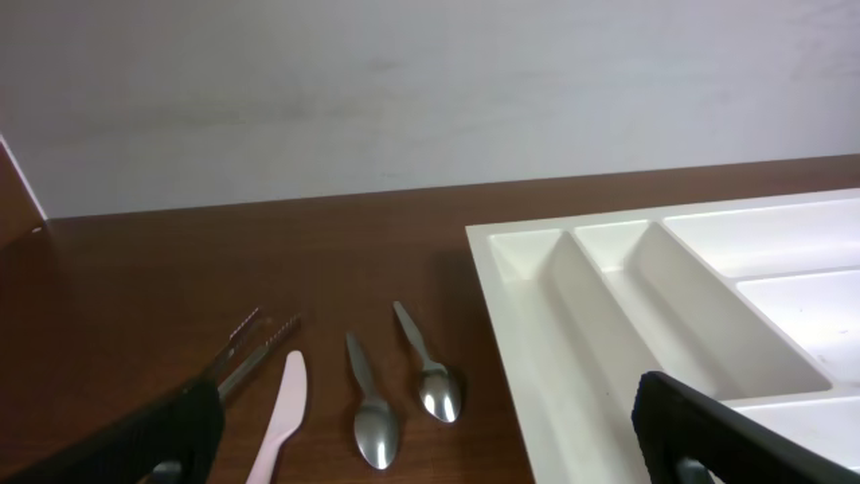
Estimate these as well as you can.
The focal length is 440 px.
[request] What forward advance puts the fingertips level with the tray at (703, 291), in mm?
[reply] 212
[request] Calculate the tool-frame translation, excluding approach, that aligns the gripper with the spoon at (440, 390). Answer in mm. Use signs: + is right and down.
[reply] [6, 149]
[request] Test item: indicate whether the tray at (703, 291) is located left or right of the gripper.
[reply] right
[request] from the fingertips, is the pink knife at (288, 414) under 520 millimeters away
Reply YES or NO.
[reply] YES.
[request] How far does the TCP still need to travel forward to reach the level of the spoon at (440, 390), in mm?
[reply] 152
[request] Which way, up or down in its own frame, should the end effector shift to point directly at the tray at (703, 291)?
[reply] down
